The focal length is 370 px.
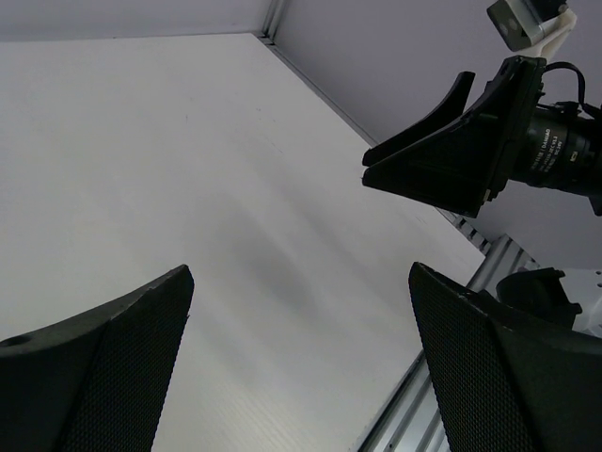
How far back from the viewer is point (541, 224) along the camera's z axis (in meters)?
0.716

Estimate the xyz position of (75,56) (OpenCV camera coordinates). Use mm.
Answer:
(-353, -267, 561)

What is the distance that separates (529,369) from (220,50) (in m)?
0.804

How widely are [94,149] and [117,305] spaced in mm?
451

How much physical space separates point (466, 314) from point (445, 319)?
0.049ft

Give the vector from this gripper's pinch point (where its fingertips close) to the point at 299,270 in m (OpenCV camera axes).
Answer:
(-0.004, 0.038, 0.343)

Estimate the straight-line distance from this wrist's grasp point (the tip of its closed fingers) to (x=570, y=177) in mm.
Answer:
246

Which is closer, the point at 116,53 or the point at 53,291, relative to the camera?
the point at 53,291

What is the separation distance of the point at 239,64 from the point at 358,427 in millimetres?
671

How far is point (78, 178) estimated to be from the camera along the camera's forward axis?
1.440 feet

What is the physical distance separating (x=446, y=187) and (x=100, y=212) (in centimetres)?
37.6

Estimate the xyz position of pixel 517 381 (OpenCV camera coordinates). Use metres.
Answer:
(0.043, 0.031, 0.074)

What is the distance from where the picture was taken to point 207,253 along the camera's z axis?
17.73 inches

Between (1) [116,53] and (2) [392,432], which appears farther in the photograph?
(1) [116,53]

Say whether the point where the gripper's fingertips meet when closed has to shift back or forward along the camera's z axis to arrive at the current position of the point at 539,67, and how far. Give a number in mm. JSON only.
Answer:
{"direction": "forward", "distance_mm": 69}

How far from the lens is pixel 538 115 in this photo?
0.266 m

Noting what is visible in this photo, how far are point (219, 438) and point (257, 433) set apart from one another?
0.121 feet

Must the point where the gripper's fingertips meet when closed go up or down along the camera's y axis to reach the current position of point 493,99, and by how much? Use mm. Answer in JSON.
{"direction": "up", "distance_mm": 99}

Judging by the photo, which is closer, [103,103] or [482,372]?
[482,372]

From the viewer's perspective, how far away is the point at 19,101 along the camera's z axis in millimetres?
470

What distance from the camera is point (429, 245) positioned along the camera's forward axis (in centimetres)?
64.2

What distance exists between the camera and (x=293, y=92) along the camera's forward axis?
759mm

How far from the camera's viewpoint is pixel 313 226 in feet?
1.812

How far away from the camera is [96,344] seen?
0.081 metres

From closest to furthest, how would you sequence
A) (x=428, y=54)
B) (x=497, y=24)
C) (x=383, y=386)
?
(x=497, y=24) → (x=383, y=386) → (x=428, y=54)

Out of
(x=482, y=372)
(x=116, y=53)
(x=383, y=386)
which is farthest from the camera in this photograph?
(x=116, y=53)

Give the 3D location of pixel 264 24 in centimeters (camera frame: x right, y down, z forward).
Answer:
(-9.7, -50.2, 89.9)
